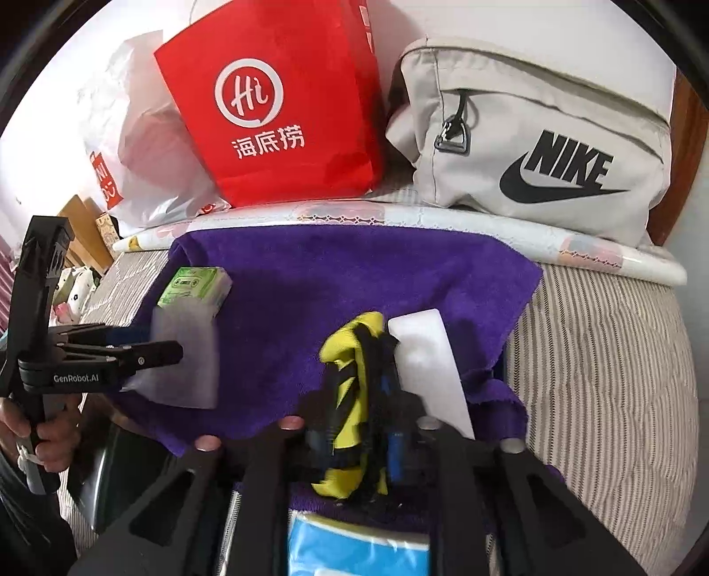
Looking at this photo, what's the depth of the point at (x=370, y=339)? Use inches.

5.1 inches

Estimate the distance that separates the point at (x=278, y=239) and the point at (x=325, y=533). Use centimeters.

23.4 centimeters

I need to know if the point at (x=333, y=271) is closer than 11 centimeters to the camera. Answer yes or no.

No

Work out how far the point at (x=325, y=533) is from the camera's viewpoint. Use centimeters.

8.8 centimeters

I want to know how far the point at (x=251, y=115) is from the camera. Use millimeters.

229 millimeters

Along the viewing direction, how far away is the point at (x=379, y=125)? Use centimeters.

25.7 centimeters

